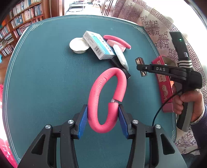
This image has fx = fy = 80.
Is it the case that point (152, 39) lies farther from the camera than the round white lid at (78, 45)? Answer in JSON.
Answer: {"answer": true}
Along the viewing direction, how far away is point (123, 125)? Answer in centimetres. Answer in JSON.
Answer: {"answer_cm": 8.0}
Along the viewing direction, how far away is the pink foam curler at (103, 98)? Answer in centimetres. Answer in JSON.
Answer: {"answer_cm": 20.8}
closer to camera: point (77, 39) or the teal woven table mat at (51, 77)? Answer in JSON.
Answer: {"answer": "teal woven table mat at (51, 77)"}
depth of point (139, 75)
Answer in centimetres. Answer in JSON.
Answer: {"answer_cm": 26.4}
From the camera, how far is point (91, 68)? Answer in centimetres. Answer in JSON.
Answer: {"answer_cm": 22.4}
